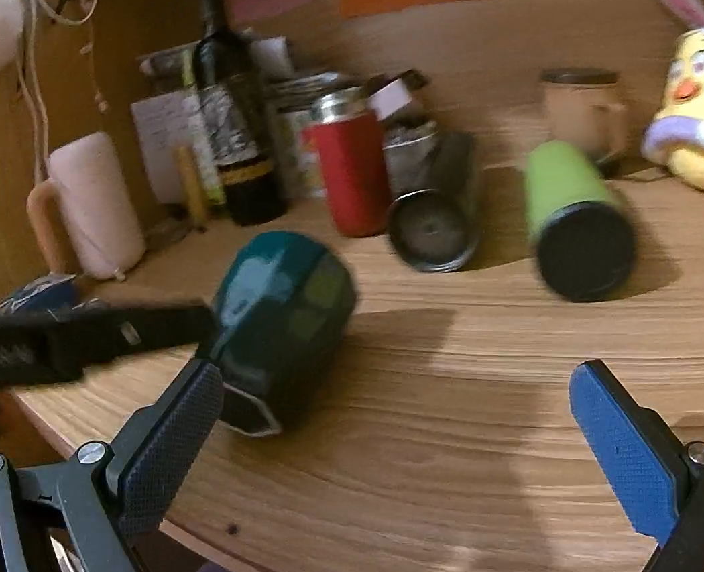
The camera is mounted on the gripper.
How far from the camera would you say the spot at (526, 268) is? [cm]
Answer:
27.4 centimetres
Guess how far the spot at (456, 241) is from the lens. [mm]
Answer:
281 millimetres
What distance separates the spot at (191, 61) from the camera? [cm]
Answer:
38.2 centimetres
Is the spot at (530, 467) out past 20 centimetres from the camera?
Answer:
no
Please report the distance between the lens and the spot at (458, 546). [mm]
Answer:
126 millimetres
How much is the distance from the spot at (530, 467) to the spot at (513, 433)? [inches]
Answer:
0.8 inches
